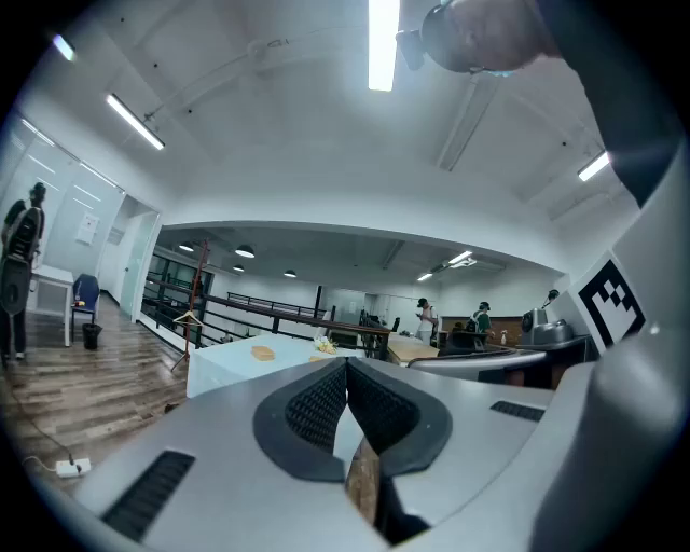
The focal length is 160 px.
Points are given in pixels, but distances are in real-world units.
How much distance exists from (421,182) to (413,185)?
0.472 ft

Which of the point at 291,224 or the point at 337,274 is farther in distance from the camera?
the point at 337,274

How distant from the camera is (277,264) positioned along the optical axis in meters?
7.165

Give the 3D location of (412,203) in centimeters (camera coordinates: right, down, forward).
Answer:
(90.8, -98.2, 195.0)

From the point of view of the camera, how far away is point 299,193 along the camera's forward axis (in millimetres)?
2099

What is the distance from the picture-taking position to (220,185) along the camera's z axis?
2.345 m

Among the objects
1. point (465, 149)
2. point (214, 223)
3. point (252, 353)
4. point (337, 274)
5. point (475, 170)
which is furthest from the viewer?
point (337, 274)

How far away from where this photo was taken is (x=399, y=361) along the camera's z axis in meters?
1.462

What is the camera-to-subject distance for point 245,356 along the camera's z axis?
2.872ft

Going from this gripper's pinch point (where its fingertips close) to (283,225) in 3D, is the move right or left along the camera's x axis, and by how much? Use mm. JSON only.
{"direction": "left", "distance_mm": 846}

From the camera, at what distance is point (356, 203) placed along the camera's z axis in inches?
78.70

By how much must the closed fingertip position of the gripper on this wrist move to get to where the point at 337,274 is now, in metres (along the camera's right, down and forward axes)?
(-0.244, -0.187, 6.845)

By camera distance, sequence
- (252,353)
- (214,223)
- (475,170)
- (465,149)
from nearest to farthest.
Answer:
(252,353), (465,149), (475,170), (214,223)

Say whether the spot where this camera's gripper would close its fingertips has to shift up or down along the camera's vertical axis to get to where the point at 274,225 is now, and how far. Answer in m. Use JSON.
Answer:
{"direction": "up", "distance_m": 0.793}

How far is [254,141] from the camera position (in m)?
2.247

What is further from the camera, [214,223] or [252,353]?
[214,223]

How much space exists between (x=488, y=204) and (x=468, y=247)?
91.7cm

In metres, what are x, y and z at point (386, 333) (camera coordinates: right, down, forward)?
(0.463, 0.607, 1.677)

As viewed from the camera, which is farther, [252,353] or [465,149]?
[465,149]

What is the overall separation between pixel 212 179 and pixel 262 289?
5792mm

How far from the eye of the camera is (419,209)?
1.923m

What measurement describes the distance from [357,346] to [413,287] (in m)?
5.595

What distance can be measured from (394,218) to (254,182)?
2.232 metres

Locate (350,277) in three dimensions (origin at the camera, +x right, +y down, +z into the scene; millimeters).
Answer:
(315, 5, 6889)

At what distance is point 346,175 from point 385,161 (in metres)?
0.638

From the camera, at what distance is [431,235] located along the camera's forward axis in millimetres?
1827

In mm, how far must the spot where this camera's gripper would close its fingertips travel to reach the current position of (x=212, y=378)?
1013
